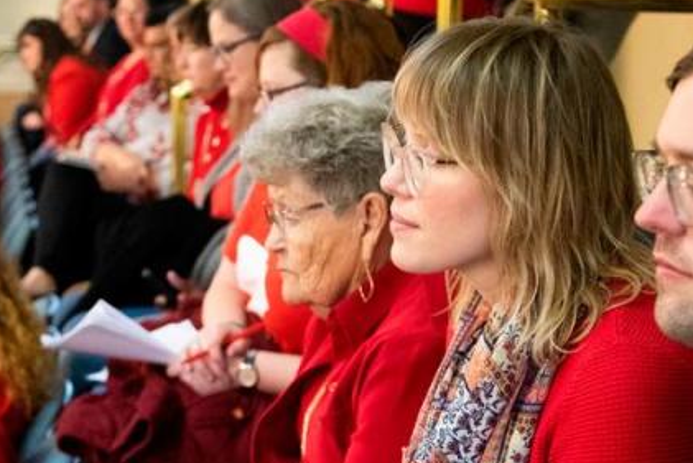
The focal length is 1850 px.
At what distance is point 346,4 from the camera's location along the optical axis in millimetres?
3334

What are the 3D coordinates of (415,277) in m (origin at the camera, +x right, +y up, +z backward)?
(0.08, -0.06, -2.30)

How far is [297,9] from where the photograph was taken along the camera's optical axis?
161 inches

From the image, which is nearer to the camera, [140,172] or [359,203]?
[359,203]

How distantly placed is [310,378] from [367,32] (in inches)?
39.9

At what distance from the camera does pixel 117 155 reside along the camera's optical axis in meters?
5.41

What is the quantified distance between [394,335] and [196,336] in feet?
2.89

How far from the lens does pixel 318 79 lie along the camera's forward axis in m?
3.39

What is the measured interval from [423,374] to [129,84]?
467cm

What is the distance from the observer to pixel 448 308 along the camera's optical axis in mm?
2152

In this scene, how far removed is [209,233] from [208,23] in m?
0.51

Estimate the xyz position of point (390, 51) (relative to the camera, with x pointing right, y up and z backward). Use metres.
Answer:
(0.08, 0.32, -3.30)

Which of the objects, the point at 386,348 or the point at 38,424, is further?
the point at 38,424

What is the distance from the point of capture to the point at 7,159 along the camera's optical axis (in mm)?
8911

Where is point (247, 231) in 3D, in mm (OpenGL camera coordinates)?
(-172, 0, -3239)

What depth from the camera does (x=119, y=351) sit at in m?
2.95

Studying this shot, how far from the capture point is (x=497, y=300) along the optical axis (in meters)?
1.81

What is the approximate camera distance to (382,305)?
2.33 meters

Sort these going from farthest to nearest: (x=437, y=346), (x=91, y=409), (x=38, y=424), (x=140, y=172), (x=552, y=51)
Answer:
(x=140, y=172) > (x=38, y=424) > (x=91, y=409) > (x=437, y=346) > (x=552, y=51)

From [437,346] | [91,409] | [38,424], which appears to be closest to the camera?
[437,346]

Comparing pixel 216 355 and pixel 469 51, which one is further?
pixel 216 355

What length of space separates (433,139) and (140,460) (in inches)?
43.0

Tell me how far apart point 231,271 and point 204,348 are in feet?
1.31
